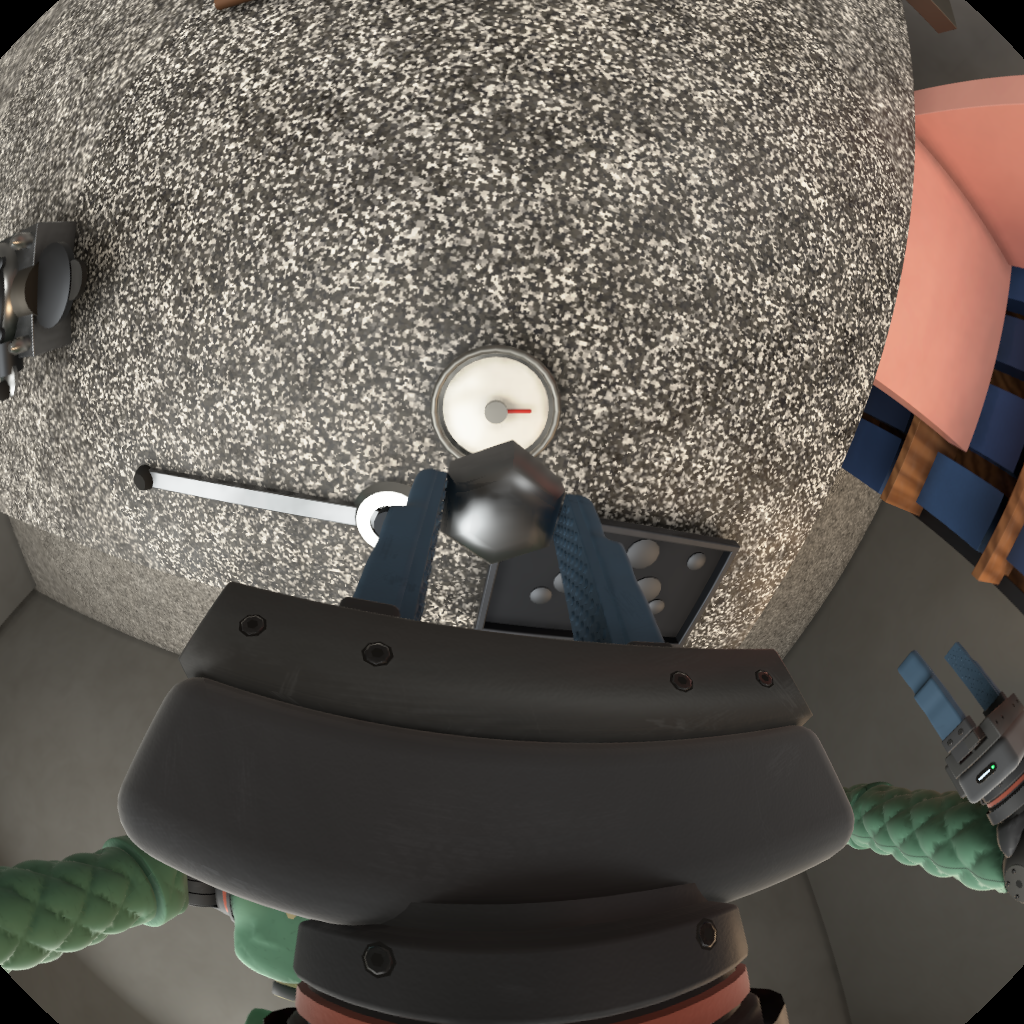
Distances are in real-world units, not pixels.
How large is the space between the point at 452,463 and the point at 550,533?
45mm

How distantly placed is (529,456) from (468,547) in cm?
4.1

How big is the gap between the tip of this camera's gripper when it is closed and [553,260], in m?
0.20

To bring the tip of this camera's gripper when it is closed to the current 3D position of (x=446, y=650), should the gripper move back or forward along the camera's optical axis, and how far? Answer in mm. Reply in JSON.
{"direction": "back", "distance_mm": 92}

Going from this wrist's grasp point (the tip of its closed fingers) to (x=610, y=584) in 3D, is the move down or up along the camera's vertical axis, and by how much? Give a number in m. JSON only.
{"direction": "down", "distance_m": 0.022}

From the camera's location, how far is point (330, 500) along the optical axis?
32.2cm

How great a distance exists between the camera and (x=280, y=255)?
0.23m

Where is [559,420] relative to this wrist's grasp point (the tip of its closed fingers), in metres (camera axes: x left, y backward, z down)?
(-0.038, -0.137, -0.063)

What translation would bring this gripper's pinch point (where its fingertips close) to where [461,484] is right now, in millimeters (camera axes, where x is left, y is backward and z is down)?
(14, 11, -7)

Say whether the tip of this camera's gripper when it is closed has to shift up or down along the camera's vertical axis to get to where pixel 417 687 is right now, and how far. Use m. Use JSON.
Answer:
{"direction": "down", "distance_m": 0.027}

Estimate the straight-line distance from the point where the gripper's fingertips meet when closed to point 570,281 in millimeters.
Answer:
194

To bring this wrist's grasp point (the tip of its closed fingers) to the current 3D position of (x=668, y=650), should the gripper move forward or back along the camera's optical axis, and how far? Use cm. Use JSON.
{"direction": "back", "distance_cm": 8.3}

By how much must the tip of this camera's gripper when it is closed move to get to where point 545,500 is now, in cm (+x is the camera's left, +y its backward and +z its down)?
(-1.5, 0.8, -0.2)

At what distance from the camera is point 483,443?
0.30 m

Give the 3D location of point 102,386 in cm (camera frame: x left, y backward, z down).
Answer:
(40.4, -24.9, -12.4)

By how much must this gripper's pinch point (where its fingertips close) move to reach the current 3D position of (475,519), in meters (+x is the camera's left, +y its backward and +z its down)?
(0.009, 0.007, 0.005)

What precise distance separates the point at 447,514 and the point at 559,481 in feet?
0.14

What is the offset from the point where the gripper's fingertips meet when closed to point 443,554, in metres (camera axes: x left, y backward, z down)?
(0.057, -0.207, 0.040)

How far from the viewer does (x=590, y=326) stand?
0.27 m

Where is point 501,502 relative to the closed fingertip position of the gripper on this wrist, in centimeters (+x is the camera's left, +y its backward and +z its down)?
(0.0, 1.0, -0.1)
